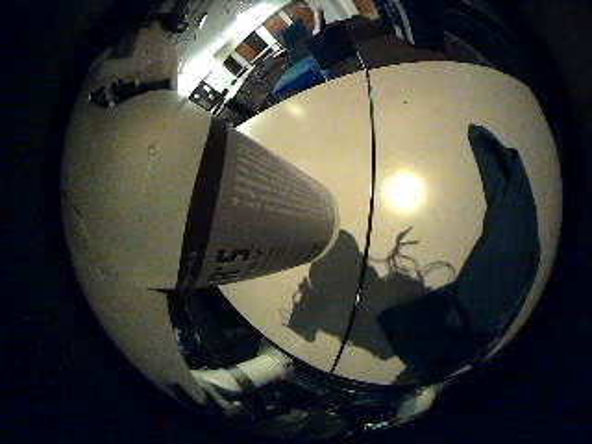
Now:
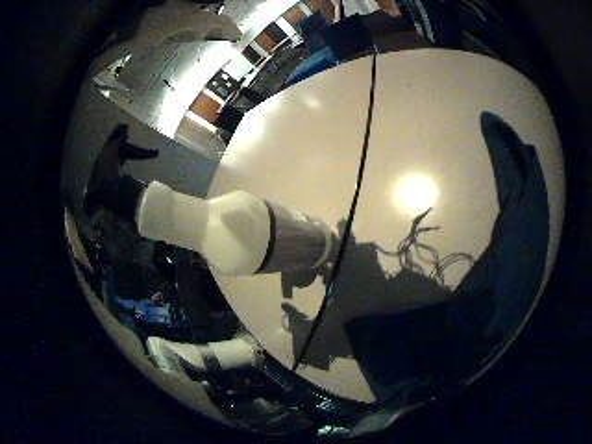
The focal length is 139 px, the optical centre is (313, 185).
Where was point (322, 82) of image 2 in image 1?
[311, 98]
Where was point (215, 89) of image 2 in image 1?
[197, 102]
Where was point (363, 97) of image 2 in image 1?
[353, 113]
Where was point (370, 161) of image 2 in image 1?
[370, 174]
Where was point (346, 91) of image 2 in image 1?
[339, 108]
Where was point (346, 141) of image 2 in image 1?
[346, 157]
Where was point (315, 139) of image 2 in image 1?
[315, 155]
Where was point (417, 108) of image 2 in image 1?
[405, 123]
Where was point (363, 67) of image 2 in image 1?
[350, 83]
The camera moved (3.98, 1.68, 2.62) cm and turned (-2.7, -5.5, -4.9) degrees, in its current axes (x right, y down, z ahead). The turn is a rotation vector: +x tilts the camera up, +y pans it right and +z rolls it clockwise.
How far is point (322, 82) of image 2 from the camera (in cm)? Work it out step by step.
Same point in image 1: (311, 98)
Lens distortion: too large to triangulate
Depth by eye ≈ 41.2 cm
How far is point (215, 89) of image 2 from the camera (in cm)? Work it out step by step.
Same point in image 1: (197, 102)
Lens distortion: too large to triangulate
Depth by eye ≈ 333.4 cm
